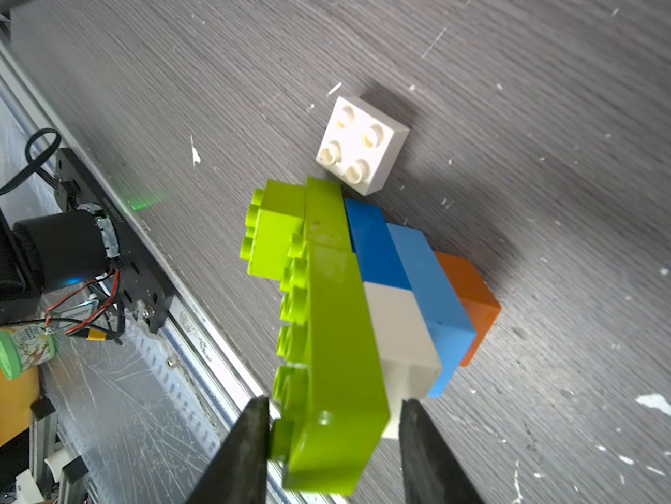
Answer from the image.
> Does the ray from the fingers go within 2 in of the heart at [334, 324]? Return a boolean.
true
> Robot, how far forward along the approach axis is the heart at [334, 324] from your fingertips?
0.4 in forward.
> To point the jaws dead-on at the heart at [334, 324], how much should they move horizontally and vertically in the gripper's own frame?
0.4 in left, then 0.9 in up.
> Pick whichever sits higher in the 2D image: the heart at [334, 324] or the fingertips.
The heart at [334, 324].
